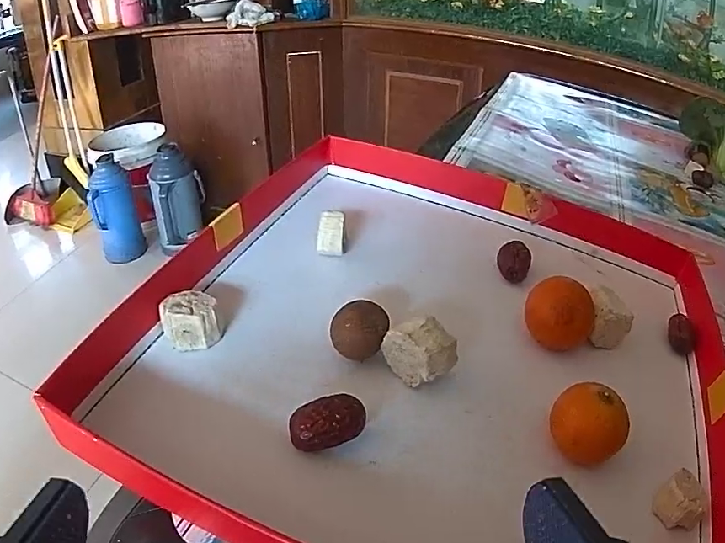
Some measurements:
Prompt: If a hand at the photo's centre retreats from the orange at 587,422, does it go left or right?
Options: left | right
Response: left

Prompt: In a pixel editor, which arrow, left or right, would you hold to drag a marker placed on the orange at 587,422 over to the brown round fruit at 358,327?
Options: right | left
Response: left

